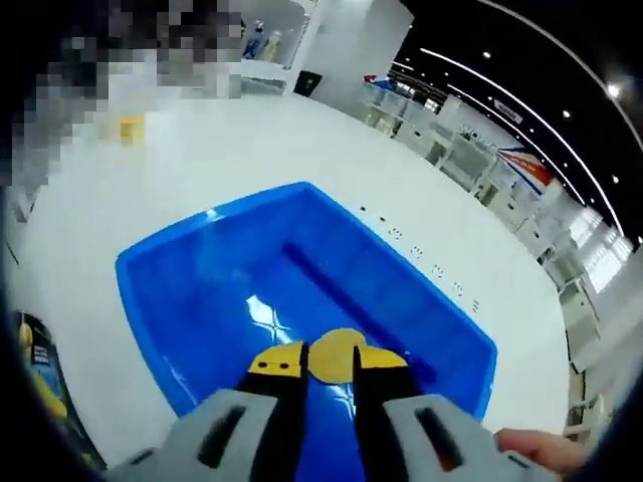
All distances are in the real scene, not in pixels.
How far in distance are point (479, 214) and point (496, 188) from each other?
1.481 metres

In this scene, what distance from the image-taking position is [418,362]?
158 millimetres

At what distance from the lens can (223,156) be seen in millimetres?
314

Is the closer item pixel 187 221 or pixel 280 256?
pixel 187 221

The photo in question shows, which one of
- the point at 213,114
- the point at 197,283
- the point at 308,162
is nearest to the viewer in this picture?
the point at 197,283

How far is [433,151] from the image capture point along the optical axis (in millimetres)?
1832

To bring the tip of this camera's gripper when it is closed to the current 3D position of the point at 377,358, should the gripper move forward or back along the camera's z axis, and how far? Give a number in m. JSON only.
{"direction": "back", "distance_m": 0.041}

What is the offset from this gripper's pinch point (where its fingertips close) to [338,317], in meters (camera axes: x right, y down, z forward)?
(-0.006, 0.014, 0.057)

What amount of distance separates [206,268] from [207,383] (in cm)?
8.8

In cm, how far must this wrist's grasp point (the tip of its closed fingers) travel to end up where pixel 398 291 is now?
5.1

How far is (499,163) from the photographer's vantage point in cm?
139.6

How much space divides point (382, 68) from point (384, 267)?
3299 millimetres

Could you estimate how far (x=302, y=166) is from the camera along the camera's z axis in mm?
366

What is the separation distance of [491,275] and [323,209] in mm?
380

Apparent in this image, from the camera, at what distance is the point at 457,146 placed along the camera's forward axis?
1.623 m

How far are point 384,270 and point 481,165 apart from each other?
203.1cm

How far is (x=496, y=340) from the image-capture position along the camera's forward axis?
0.222 metres

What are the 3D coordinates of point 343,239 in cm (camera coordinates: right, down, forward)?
(0.8, -0.2, 17.1)

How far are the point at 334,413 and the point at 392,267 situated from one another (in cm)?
12.3

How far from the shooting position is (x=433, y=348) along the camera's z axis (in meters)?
0.146

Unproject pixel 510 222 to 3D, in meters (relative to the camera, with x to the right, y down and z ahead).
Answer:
(1.704, -0.188, 1.492)

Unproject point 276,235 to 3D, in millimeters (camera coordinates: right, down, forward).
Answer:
(-51, -6, 189)

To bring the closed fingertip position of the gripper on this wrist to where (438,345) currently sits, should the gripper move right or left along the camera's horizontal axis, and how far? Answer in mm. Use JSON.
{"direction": "right", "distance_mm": 75}

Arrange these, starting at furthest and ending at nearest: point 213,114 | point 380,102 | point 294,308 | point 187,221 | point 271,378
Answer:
1. point 380,102
2. point 213,114
3. point 294,308
4. point 187,221
5. point 271,378

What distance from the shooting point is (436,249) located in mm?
322

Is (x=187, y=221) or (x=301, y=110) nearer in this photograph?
(x=187, y=221)

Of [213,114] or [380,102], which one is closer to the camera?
[213,114]
